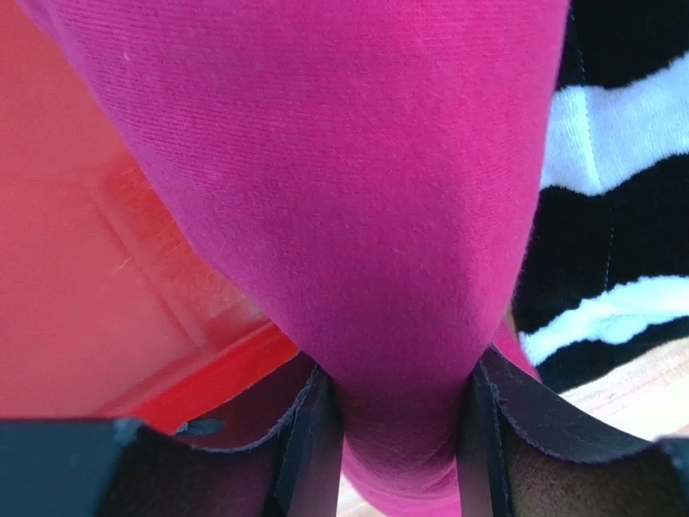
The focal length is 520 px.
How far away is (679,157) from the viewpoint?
0.173 meters

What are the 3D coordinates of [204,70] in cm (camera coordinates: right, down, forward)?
(-1.8, -2.5, 7.1)

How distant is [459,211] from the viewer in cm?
8.2

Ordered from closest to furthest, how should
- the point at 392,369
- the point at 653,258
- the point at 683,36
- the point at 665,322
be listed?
the point at 392,369 < the point at 683,36 < the point at 653,258 < the point at 665,322

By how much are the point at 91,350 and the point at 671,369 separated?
0.299 metres

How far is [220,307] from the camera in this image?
0.867ft

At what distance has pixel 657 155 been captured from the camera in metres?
0.177

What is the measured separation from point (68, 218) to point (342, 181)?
0.223 meters

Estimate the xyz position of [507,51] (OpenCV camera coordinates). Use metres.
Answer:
(0.024, -0.030, 0.072)

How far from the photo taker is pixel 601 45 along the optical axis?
172mm

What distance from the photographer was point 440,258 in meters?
0.086

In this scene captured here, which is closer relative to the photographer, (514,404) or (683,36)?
(514,404)

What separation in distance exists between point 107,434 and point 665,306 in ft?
0.817

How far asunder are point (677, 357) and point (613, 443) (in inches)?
9.49

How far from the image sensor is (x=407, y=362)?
0.330 feet

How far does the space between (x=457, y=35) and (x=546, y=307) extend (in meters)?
0.200

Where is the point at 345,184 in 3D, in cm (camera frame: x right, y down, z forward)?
(0.0, -1.1, 7.8)

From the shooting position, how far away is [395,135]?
0.074m

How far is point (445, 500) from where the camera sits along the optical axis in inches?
5.83

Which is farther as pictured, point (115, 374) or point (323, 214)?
point (115, 374)

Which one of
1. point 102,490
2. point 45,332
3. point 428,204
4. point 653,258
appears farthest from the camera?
point 45,332

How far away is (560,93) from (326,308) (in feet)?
0.494

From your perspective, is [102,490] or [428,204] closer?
[102,490]
